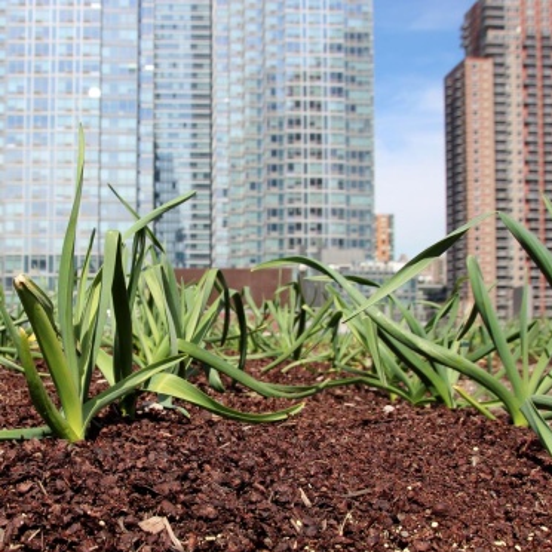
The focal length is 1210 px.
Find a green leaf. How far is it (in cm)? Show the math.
Pixel: (52, 353)
Edges: (21, 275), (82, 437)
Size in the image = √((82 - 21)² + (437 - 275)²) = 173 px
Real size ≈ 15.4 cm
Distance = focal length × real size / size in the image = 1210 × 15.4 / 173 = 107.7 cm
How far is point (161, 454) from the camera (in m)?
1.09
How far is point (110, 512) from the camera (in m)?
1.01
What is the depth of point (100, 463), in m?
1.06
